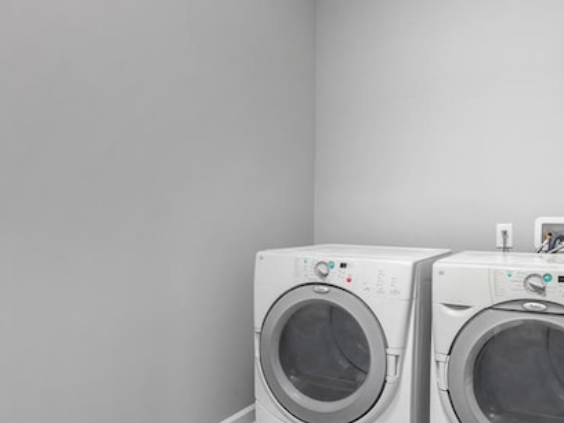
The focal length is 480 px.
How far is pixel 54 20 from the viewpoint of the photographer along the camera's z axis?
149 cm

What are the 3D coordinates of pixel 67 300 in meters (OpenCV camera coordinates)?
(-0.67, 0.28, 1.51)

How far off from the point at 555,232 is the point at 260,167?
1.35 metres

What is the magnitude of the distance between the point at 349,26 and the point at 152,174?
163 cm

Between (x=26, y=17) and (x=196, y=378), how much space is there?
1435 mm

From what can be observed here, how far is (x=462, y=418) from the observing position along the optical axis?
4.96 ft

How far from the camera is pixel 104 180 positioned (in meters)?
1.63

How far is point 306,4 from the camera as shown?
2844 mm

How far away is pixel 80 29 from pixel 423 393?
1706 mm

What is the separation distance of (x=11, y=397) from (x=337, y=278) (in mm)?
1068

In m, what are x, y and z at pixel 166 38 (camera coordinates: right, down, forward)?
(-0.44, -0.66, 1.88)

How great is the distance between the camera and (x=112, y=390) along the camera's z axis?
1.65 meters

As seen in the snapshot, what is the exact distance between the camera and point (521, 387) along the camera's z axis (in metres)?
1.51

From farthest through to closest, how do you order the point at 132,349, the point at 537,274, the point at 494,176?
the point at 494,176, the point at 132,349, the point at 537,274

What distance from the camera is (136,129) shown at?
5.73 ft

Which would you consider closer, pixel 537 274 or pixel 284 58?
pixel 537 274

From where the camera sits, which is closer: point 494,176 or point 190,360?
point 190,360

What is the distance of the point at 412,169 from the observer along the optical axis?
2600 millimetres

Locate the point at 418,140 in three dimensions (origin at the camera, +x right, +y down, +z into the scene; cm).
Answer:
(73, -38, 258)

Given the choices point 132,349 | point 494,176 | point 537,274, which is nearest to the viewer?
point 537,274

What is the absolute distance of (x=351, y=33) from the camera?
2815mm

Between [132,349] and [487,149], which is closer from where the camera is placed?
[132,349]

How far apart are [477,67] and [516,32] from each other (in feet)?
0.73
